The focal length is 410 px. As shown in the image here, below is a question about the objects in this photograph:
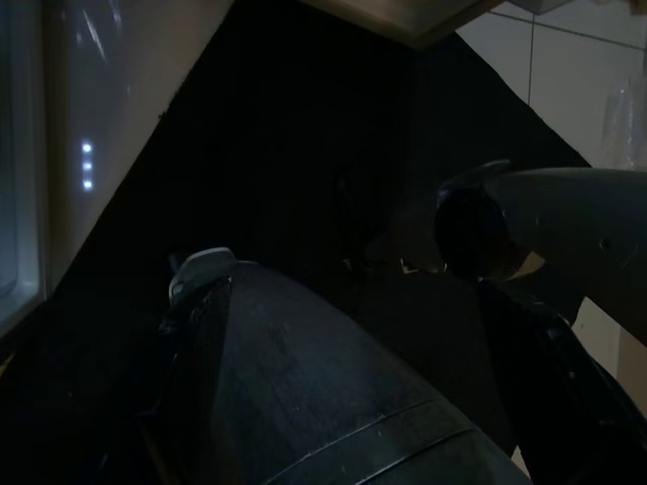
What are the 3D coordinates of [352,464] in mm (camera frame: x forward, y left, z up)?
(93, -6, -52)

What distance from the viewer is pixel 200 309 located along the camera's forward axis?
89mm

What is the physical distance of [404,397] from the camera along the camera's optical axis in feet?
0.327

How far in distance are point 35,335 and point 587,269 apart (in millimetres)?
566

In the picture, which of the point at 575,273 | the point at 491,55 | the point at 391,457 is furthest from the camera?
the point at 491,55

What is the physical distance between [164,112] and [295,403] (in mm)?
525

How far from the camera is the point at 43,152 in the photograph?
0.462 m

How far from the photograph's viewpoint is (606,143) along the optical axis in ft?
2.988

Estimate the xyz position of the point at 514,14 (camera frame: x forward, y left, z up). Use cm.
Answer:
(77.1, -36.7, 44.2)

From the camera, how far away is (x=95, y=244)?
50.2 cm

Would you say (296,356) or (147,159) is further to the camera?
(147,159)

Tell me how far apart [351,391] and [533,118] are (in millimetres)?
877

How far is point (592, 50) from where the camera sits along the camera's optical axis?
0.869 metres

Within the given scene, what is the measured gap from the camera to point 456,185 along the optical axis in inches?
11.83

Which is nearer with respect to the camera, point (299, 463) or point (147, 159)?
point (299, 463)

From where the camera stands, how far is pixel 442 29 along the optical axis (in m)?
0.645

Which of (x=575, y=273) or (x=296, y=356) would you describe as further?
(x=575, y=273)

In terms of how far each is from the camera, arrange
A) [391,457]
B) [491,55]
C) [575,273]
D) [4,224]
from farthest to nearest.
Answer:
[491,55], [4,224], [575,273], [391,457]

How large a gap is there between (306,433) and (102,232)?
49.7 cm

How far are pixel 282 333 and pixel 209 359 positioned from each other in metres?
0.034

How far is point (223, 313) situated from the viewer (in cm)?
10.3

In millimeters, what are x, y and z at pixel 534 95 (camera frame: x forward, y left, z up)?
(812, -427, 300)

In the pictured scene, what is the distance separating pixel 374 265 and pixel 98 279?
1.332 ft
